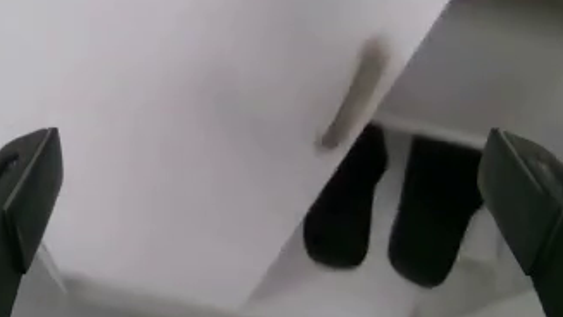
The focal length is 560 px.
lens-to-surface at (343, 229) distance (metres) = 0.602
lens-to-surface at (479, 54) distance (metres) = 0.514
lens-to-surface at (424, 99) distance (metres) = 0.490
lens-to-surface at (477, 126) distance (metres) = 0.490
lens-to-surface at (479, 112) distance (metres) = 0.496
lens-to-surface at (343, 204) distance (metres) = 0.613
